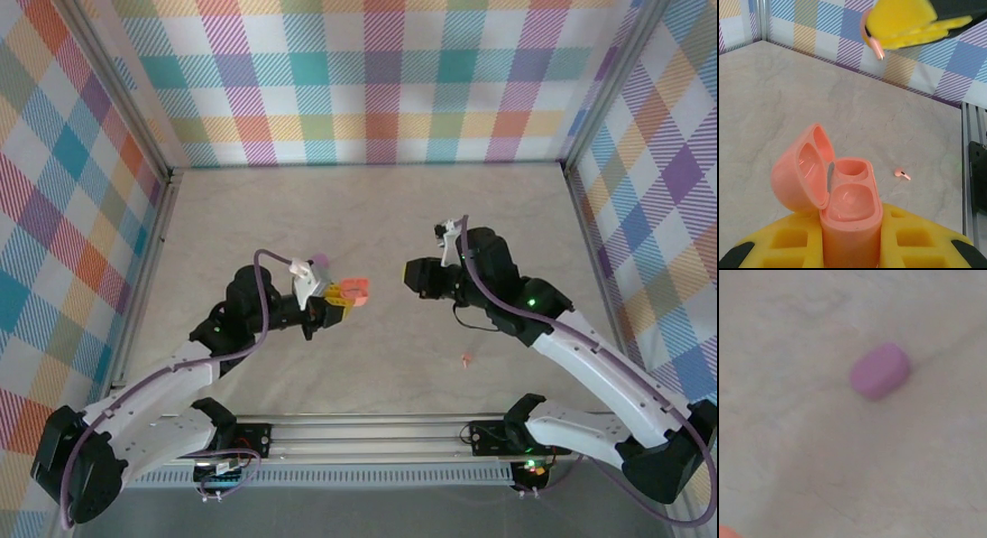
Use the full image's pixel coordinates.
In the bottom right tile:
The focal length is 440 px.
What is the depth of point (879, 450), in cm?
41.8
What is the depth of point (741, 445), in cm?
54.0
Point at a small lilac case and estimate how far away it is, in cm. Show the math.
Pixel: (879, 370)
Edge pixels: (855, 390), (906, 354)
Size in the image = √((906 - 855)² + (390 - 354)²) = 62 px
Actual size ≈ 5.9 cm
Distance from the camera = focal length × actual size / size in the image = 440 × 5.9 / 62 = 41.9 cm
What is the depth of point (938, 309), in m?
0.431
